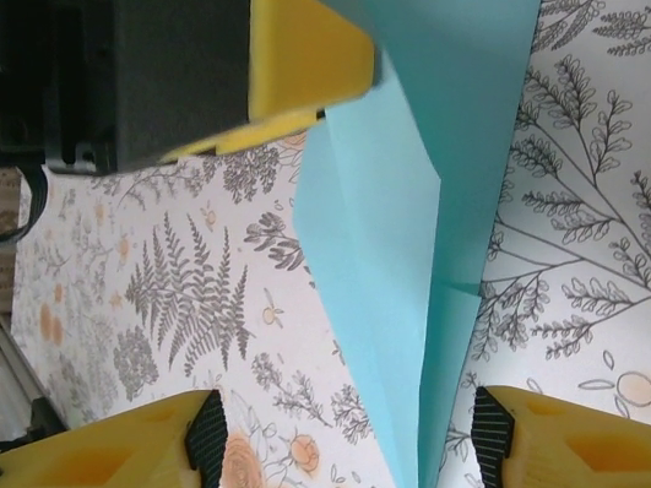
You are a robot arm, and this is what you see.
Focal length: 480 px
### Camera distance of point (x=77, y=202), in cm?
44.5

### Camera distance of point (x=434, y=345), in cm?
15.7

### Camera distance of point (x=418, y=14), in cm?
16.1

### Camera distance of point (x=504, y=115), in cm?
15.0

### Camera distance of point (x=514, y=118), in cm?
14.9

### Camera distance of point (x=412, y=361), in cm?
14.6

